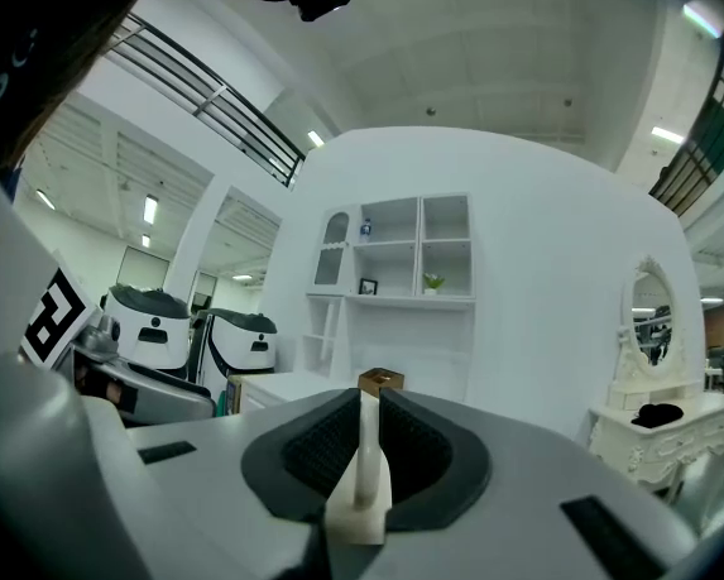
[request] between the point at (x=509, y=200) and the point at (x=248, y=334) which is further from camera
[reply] The point at (x=248, y=334).
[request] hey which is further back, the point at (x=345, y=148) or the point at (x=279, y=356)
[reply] The point at (x=345, y=148).
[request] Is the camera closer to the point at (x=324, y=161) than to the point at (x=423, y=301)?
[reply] No.
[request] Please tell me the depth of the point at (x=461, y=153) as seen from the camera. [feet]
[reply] 4.2 feet.
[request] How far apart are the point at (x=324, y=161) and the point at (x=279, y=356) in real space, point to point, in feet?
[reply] 7.9 feet.
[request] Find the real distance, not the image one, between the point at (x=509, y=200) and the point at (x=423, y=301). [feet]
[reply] 3.1 feet.
